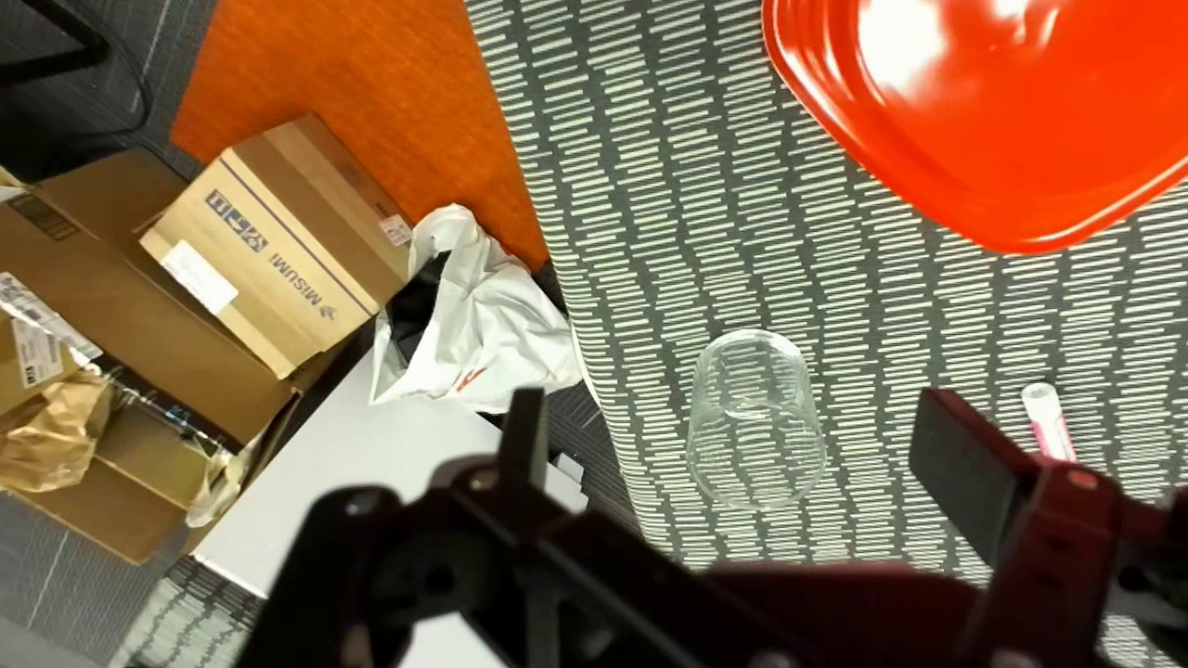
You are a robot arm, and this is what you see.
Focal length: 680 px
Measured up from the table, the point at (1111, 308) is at 0mm.
